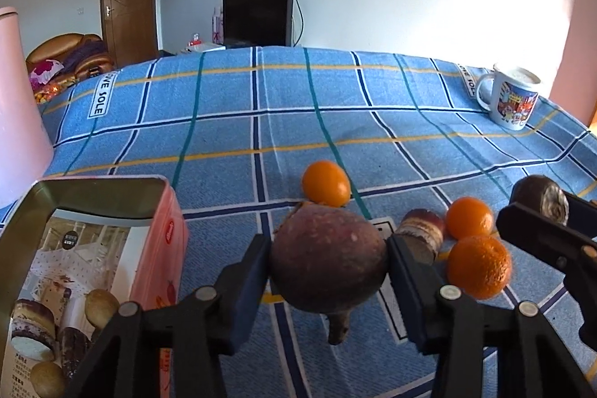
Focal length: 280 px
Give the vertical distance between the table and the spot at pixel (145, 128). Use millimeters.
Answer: 0
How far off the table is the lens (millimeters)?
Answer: 152
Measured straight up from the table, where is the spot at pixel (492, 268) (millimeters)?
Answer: 30
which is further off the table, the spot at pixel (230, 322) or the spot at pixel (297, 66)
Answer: spot at pixel (230, 322)
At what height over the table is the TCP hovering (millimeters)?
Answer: 46
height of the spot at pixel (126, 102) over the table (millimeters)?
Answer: 24
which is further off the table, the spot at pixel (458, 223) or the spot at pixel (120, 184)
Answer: spot at pixel (120, 184)
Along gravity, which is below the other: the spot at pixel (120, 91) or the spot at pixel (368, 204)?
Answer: spot at pixel (368, 204)
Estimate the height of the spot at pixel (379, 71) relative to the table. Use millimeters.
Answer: 38
